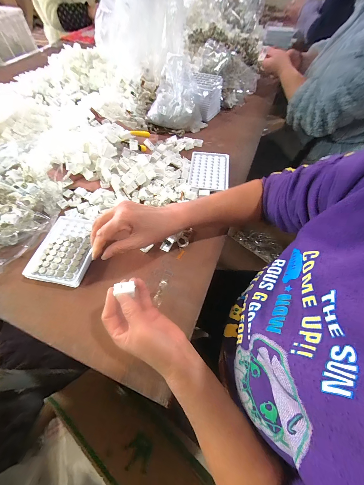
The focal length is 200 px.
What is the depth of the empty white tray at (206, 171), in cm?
49.1
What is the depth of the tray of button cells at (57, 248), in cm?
36.5
